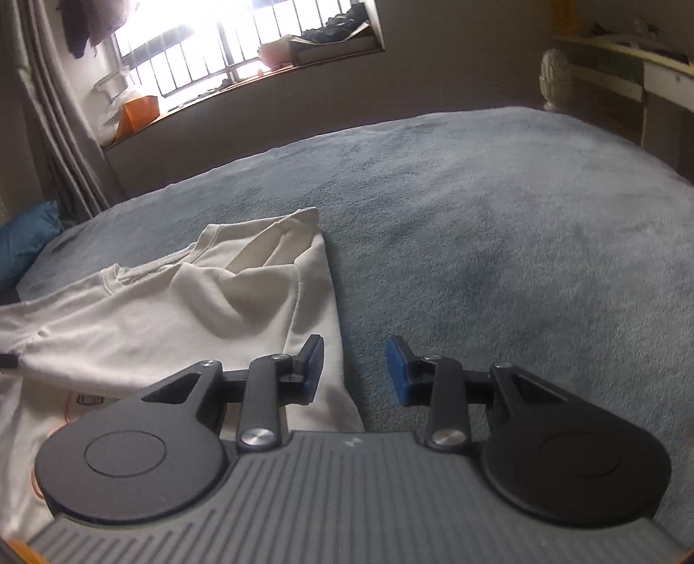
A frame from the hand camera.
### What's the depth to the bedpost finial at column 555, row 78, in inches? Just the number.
19.3

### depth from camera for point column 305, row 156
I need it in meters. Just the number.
0.494

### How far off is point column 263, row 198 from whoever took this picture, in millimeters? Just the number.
406

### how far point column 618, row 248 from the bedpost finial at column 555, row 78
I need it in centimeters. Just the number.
52.1

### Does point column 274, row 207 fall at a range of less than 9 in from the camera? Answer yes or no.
No.

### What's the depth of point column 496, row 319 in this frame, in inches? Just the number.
7.4

